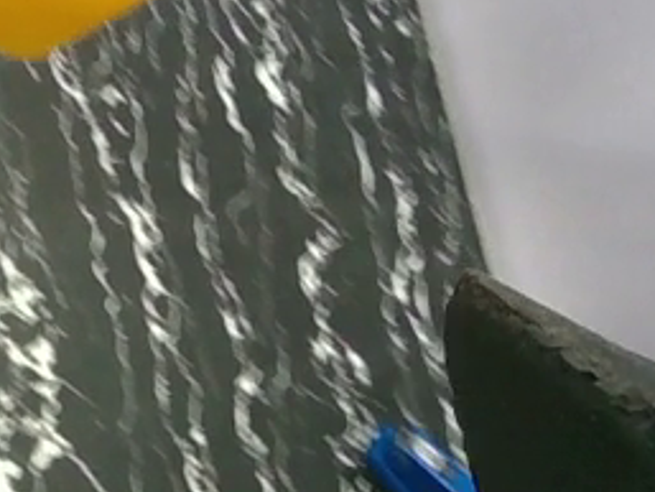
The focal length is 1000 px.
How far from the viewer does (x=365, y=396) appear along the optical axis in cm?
75.6

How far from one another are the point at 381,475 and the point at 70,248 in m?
0.29

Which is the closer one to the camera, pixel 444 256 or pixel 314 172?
pixel 314 172

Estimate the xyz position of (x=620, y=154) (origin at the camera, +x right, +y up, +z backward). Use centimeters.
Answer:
(24.3, 7.9, -89.2)

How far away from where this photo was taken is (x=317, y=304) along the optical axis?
28.94 inches

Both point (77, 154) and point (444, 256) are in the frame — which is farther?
point (444, 256)

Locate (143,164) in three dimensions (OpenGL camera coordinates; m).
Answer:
(-0.119, 0.052, -0.636)

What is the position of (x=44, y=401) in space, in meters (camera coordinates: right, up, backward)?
(-0.155, -0.086, -0.542)

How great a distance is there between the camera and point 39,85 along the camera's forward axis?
0.58 metres

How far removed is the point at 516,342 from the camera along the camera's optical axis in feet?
0.41

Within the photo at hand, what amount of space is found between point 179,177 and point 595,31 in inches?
16.85

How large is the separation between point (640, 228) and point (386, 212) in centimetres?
22.0

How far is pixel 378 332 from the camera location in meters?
0.78

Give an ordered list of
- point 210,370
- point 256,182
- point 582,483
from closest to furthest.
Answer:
point 582,483, point 210,370, point 256,182

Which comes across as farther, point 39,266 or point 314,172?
point 314,172

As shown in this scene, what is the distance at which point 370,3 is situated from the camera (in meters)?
0.88

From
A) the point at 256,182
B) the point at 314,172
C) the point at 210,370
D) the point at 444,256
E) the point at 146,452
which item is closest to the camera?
the point at 146,452

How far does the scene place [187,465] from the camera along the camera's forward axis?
0.61 m

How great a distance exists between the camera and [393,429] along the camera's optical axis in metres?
0.75

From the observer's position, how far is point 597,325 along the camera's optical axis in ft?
3.01

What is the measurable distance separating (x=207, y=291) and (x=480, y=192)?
36.7cm

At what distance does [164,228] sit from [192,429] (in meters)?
0.13

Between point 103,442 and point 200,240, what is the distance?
0.504ft
